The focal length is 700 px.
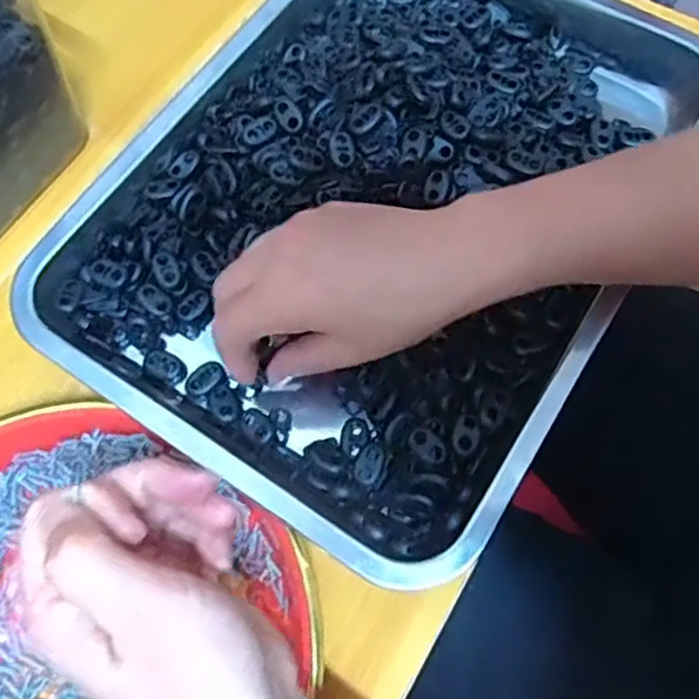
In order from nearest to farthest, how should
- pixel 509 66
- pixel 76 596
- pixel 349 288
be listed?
pixel 76 596, pixel 349 288, pixel 509 66

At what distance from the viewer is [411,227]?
301 millimetres

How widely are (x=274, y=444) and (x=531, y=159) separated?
0.204 meters

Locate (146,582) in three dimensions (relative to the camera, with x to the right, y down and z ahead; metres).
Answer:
(-0.062, 0.070, 0.226)

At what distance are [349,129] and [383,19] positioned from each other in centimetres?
11.4

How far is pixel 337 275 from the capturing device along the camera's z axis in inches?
11.31

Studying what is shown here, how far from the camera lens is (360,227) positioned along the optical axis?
30.2 centimetres

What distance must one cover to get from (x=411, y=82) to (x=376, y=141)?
42 millimetres

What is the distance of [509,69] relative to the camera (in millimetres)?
414

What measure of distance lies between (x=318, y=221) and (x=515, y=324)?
0.114 metres

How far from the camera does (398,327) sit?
29.5 centimetres

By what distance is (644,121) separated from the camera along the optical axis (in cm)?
43.3

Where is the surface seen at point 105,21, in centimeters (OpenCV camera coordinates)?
(-18.0, -24.2, 50.8)

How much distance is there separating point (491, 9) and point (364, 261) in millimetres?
268

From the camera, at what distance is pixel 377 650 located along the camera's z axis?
384 mm

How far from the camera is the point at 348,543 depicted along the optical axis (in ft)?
1.023

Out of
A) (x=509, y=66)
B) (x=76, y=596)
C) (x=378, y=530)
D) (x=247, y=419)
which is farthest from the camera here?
(x=509, y=66)

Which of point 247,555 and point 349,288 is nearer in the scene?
point 349,288

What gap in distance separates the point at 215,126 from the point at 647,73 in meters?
0.271

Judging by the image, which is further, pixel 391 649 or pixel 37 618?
pixel 391 649

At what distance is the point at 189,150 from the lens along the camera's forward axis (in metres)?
0.408

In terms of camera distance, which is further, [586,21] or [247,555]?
[586,21]

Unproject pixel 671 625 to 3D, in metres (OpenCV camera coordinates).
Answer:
(0.158, 0.134, 0.351)
